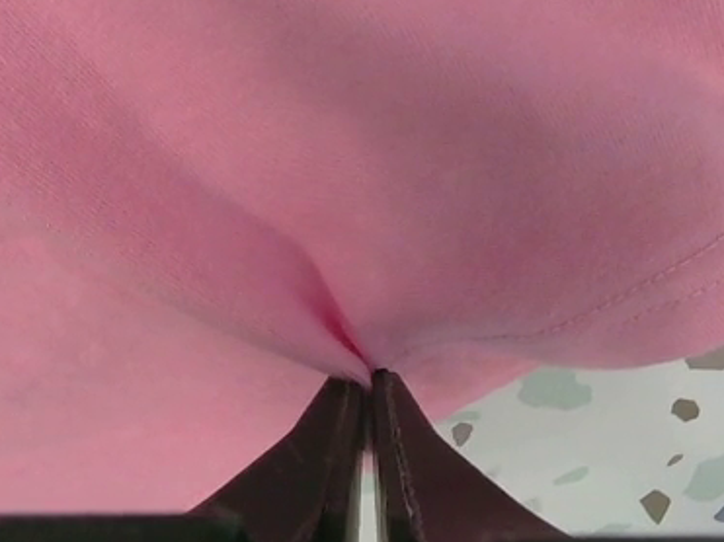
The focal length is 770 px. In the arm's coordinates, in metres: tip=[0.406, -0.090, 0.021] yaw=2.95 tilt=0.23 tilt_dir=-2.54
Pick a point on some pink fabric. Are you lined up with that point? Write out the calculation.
Pink fabric: pixel (362, 348)
Spot straight below the gripper: (361, 364)
Gap right in the picture ≈ 0.001 m
Gap up in the picture ≈ 0.007 m
Picture right, in the arm's axes = (cos(yaw), sin(yaw)) = (cos(2.95), sin(2.95)) = (-0.982, 0.190)
Picture up, in the arm's axes = (-sin(yaw), cos(yaw)) = (-0.190, -0.982)
Move = gap right × picture right + gap up × picture up = 0.001 × (-0.982, 0.190) + 0.007 × (-0.190, -0.982) = (-0.002, -0.007) m
New position = tip + move = (0.406, -0.090) + (-0.002, -0.007) = (0.404, -0.097) m
Length of the move = √((-0.002)² + (-0.007)²) = 0.007 m
Lined up (within 0.02 m)? 0.007 < 0.02, so yes
